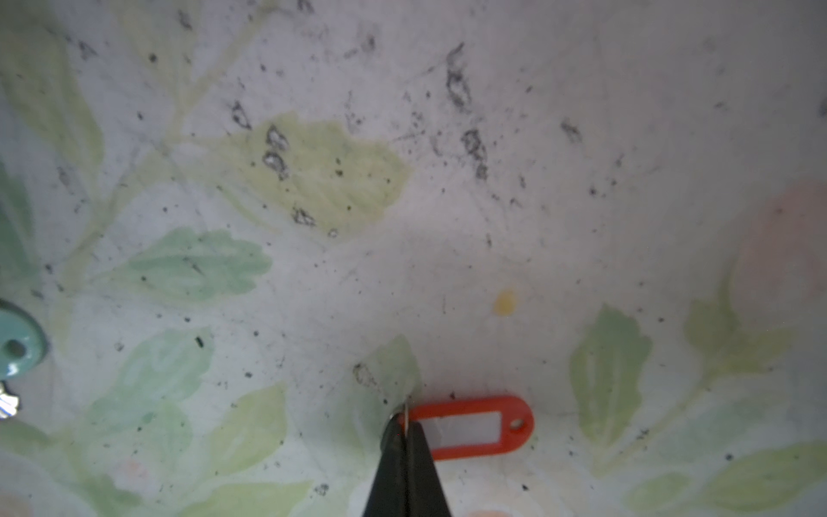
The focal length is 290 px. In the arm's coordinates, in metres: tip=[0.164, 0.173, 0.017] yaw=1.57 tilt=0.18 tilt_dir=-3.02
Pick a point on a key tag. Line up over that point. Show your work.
Key tag: pixel (483, 426)
Spot straight below the gripper: (402, 417)
Error right in the picture ≈ 0.029 m
Error up in the picture ≈ -0.004 m
Picture right, in the arm's axes = (cos(yaw), sin(yaw)) = (cos(1.57), sin(1.57)) = (0.001, 1.000)
Picture up, in the arm's axes = (-sin(yaw), cos(yaw)) = (-1.000, 0.001)
Move = error right × picture right + error up × picture up = 0.029 × (0.001, 1.000) + (-0.004) × (-1.000, 0.001) = (0.004, 0.029) m
New position = tip + move = (0.164, 0.173) + (0.004, 0.029) = (0.168, 0.202) m
Distance to move = √(0.004² + 0.029²) = 0.029 m
Lined up before moving (within 0.02 m)? 0.029 ≥ 0.02, so no
